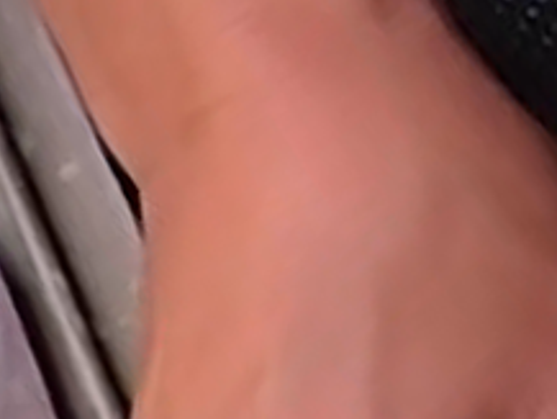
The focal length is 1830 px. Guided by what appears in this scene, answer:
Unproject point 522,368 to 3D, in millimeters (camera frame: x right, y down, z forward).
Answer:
(31, 20, 233)

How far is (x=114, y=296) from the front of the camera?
0.332 meters

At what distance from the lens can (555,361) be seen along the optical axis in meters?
0.235

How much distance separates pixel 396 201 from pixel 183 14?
0.042 meters

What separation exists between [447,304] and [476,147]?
2.5cm

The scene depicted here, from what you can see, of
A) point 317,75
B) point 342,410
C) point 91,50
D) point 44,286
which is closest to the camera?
point 342,410

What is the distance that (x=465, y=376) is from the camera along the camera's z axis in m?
0.231

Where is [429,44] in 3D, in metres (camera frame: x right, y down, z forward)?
(0.021, -0.023, 0.256)

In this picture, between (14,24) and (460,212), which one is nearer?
(460,212)

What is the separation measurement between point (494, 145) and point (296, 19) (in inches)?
1.27

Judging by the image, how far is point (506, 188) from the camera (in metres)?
0.246

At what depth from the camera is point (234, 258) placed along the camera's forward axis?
0.811ft

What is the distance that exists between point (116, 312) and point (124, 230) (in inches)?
0.61

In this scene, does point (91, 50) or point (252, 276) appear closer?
point (252, 276)

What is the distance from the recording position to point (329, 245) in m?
0.239

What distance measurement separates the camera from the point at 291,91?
0.827 ft

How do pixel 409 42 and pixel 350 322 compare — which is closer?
pixel 350 322

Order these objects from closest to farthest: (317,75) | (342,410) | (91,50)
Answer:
(342,410)
(317,75)
(91,50)

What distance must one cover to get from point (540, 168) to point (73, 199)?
11.6 centimetres

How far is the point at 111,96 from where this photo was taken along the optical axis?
27.9 cm

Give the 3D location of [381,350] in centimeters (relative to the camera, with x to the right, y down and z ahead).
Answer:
(1.3, 1.8, 23.0)

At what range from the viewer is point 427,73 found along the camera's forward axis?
25.3cm
